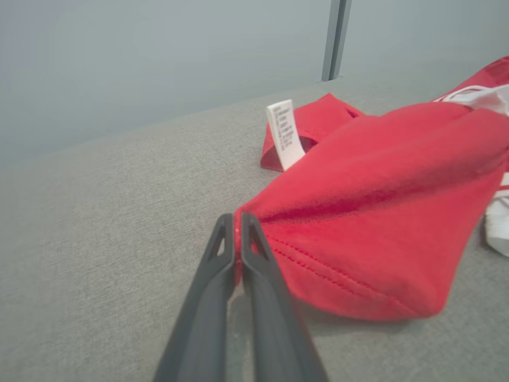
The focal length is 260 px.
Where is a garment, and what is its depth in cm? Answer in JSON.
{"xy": [368, 213], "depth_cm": 12.2}
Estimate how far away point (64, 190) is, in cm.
22.7
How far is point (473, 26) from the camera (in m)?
0.839
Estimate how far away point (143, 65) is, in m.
0.524
